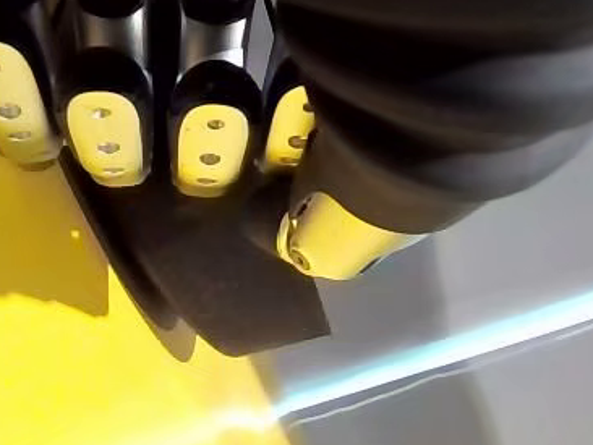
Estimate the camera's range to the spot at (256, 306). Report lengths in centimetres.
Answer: 14.2 centimetres
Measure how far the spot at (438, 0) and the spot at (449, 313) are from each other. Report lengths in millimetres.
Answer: 824 millimetres
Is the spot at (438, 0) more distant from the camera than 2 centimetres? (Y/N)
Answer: Y
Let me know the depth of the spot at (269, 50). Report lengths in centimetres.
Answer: 10.2 centimetres
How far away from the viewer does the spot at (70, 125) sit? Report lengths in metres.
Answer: 0.089 metres
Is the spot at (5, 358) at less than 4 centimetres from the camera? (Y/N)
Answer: N
